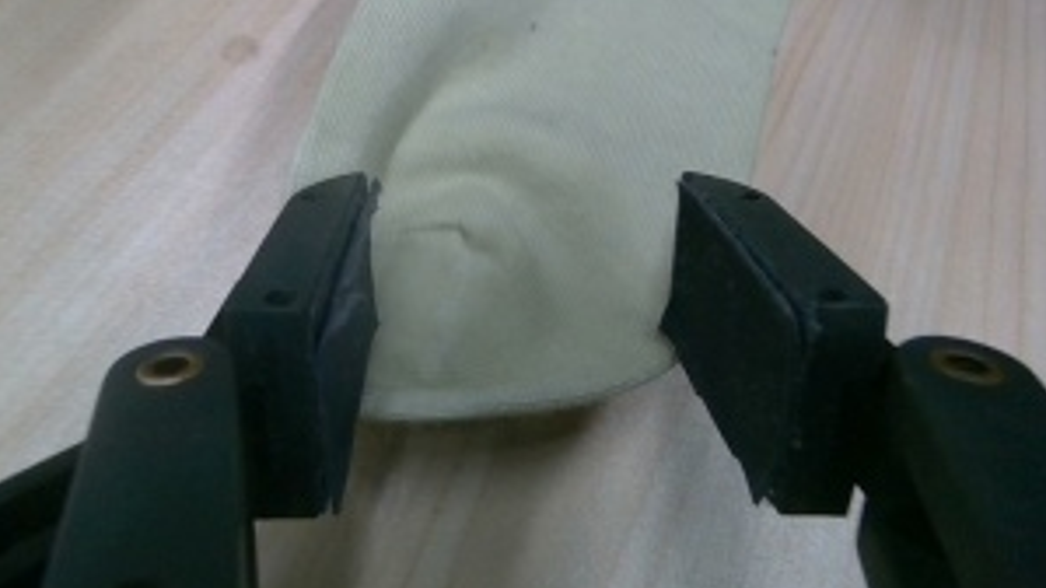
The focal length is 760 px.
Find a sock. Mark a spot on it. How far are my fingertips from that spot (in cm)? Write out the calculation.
Where the fingertips would meet: pixel (521, 229), depth ≈ 11.2 cm
Sock: pixel (550, 71), depth ≈ 13.2 cm
Ahead = object depth − fingertip depth = 13.2 − 11.2 = 2.0 cm
Right of the fingertips ≈ 0.7 cm
Down from the fingertips ≈ -2.6 cm
Distance = √(ahead² + right² + down²) = √(2.0² + 0.7² + (-2.6)²) = 3.4 cm
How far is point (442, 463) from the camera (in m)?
0.10
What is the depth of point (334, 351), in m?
0.07
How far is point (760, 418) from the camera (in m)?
0.07
